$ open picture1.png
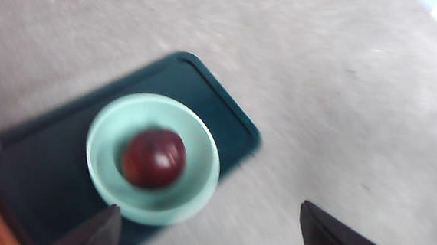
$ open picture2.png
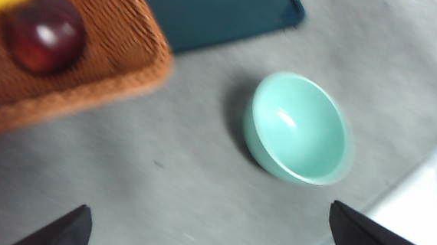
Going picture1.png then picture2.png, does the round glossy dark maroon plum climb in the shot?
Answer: yes
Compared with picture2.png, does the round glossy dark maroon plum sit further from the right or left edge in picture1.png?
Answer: left
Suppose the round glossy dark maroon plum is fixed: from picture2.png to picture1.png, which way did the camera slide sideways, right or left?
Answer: left
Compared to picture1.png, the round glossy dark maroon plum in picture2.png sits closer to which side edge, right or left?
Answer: left
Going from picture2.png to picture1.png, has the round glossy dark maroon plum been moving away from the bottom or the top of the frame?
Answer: the top
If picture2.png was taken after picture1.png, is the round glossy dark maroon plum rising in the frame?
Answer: yes
